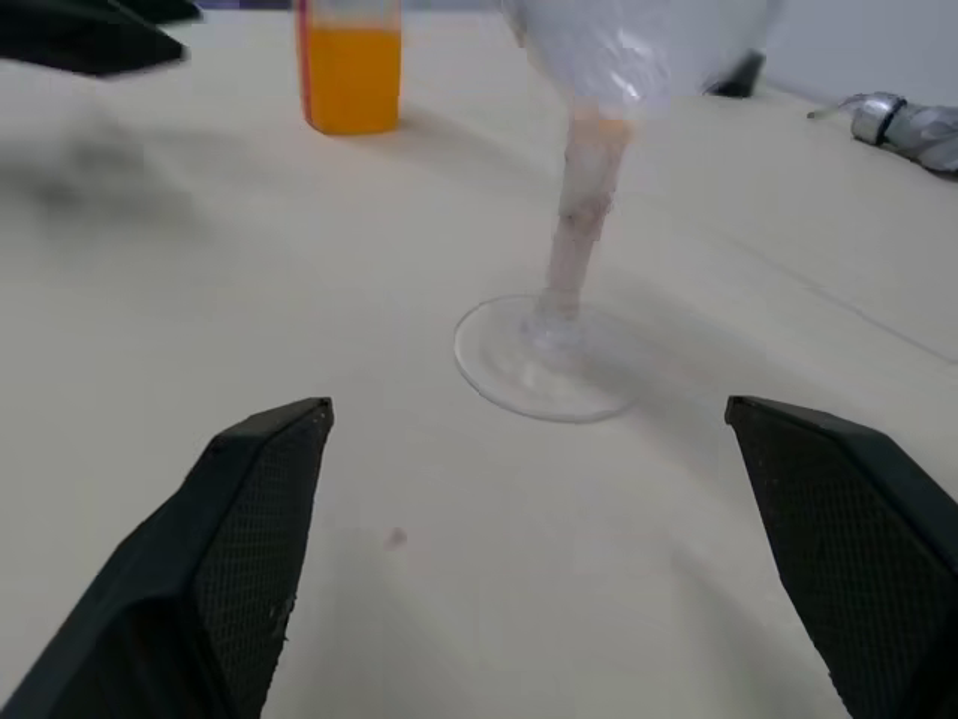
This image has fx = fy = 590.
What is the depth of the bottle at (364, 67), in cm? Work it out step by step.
True size ≈ 6.0 cm
Endpoints: (300, 67), (400, 67)
Apparent size = 400 − 300 = 100 px
Distance = focal length × true size / apparent size = 590 × 6.0 / 100 = 35.4 cm
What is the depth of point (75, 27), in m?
0.217
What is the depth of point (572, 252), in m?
0.183
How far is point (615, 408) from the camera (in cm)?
19.3
